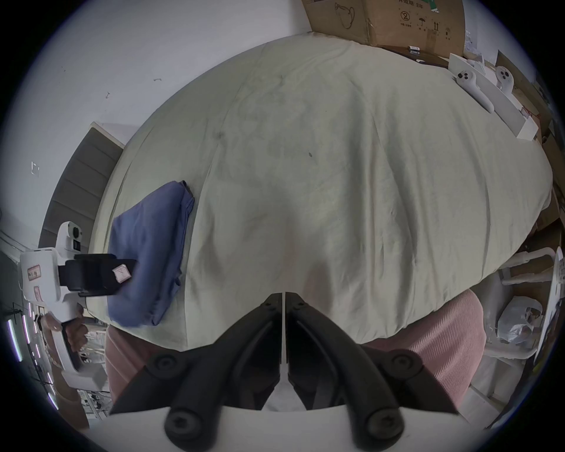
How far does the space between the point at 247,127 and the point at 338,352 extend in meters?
0.265

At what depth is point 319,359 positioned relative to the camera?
5.4 centimetres

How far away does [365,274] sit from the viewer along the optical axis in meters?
0.113

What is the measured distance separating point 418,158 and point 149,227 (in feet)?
1.004

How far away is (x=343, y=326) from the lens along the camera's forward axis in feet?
0.347

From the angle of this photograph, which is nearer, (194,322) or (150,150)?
(194,322)

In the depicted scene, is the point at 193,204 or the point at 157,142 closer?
the point at 193,204

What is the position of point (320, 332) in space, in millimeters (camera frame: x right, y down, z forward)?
(17, 46, 62)

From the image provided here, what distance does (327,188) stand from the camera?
14.6 cm

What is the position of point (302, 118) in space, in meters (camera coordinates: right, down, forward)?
(0.025, -0.139, 0.187)

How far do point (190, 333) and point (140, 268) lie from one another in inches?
3.76

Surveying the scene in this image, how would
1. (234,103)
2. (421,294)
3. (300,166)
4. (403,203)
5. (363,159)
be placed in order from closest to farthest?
(421,294) < (403,203) < (363,159) < (300,166) < (234,103)

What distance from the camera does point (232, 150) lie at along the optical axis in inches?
8.11

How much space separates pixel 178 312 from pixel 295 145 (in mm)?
237

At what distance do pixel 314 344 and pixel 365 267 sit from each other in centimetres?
7.7

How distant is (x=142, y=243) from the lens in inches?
6.21

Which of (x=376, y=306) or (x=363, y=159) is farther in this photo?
(x=363, y=159)

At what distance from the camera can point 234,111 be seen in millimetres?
249

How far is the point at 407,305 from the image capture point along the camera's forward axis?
9.5 centimetres

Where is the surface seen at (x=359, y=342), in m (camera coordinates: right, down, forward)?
(0.059, 0.088, 0.099)

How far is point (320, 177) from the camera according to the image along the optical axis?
5.98 inches

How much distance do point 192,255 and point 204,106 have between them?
0.382 m

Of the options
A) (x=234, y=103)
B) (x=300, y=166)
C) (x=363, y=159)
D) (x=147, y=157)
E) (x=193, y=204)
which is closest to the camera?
(x=363, y=159)
